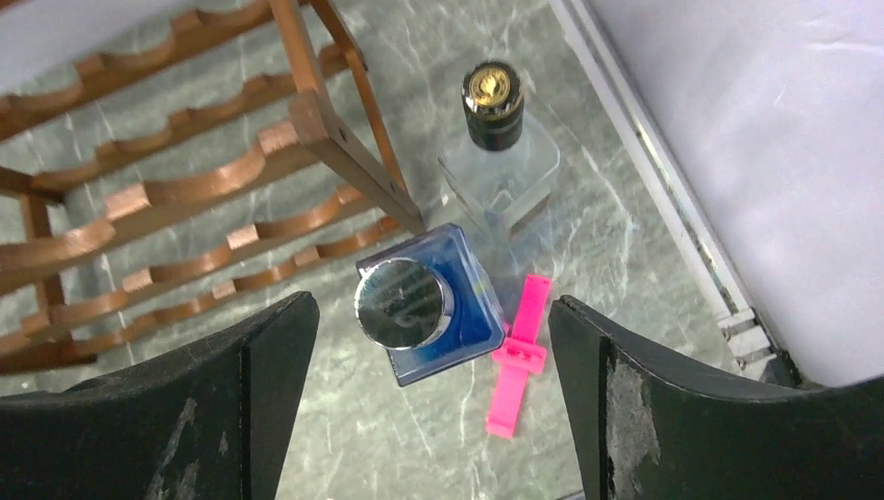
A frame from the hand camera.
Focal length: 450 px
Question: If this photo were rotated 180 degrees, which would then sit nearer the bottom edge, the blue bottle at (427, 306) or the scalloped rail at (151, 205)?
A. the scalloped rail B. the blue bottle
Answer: A. the scalloped rail

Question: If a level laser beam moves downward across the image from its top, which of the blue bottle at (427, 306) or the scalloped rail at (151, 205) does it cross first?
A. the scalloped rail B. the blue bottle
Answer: A. the scalloped rail

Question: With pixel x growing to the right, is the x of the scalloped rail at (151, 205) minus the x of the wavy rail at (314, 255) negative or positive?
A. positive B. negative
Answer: B. negative

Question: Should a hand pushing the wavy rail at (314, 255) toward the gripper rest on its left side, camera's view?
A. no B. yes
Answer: B. yes

